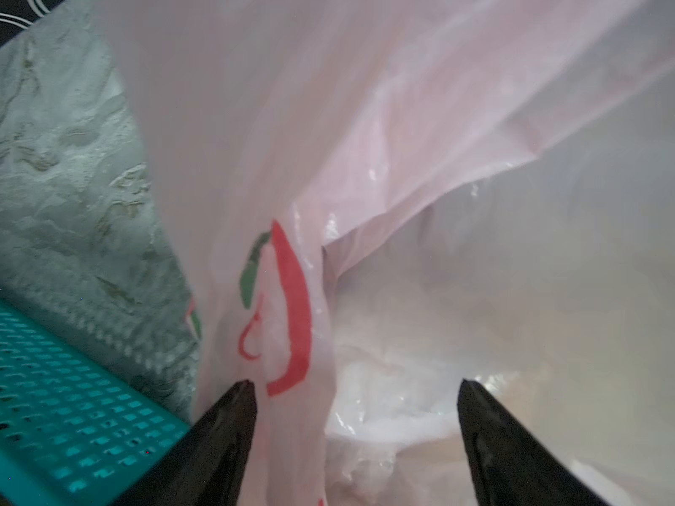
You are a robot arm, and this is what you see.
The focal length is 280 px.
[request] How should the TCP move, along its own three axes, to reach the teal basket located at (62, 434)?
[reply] Left 15.4 centimeters, down 6.3 centimeters, forward 2.6 centimeters
